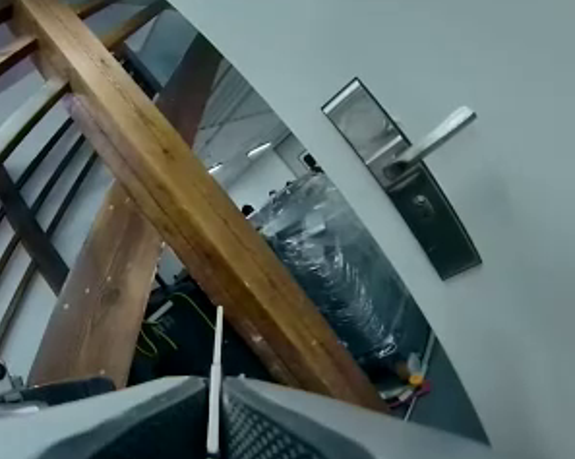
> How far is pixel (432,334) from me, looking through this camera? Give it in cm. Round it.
145cm.
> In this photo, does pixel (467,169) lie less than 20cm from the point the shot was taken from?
No.
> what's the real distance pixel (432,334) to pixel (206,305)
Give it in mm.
1150mm.
